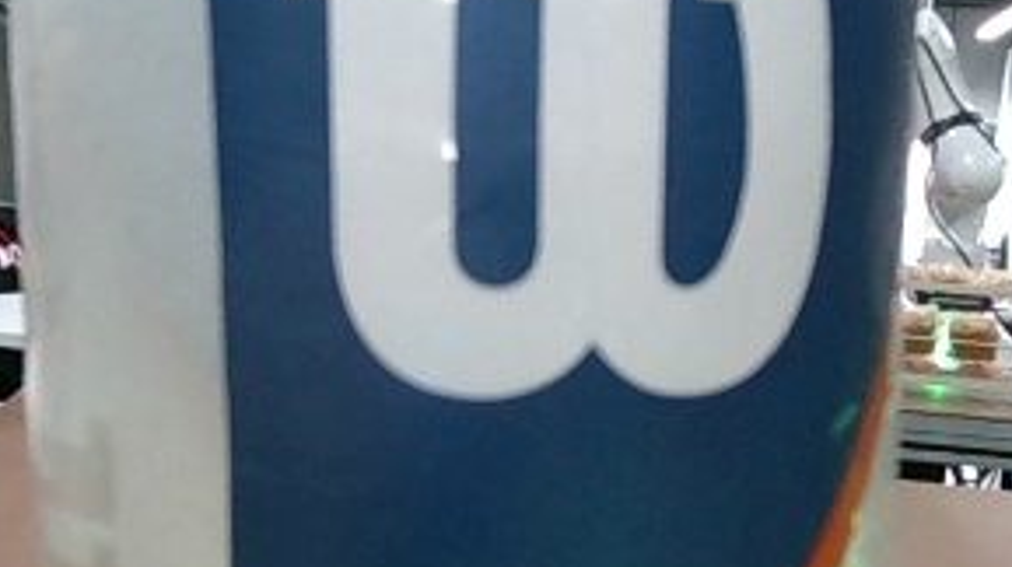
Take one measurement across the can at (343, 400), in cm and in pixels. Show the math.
Actual size ~ 6.2 cm
Edges: (29, 400), (884, 400)
Apparent size = 884 - 29 = 855 px
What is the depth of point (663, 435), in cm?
8.9
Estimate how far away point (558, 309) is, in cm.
8.6
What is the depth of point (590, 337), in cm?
8.6
